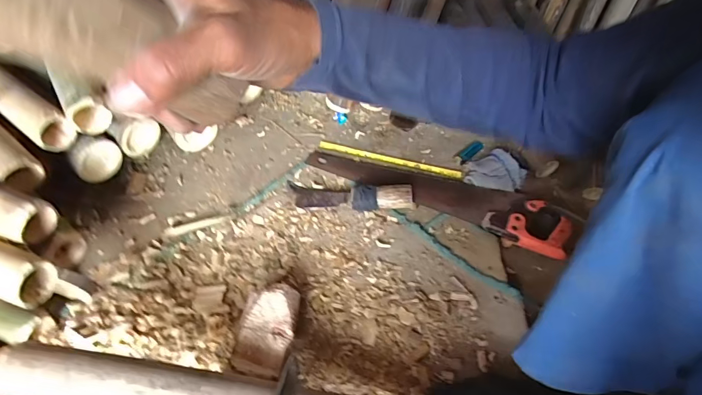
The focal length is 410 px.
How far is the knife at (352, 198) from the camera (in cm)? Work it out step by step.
Edges: (295, 195), (413, 199)
Physical size across the line of sight ≈ 21.9 cm
Apparent size = √((413 - 295)² + (199 - 195)²) = 118 px
Depth = focal length × physical size / apparent size = 410 × 21.9 / 118 = 76.1 cm
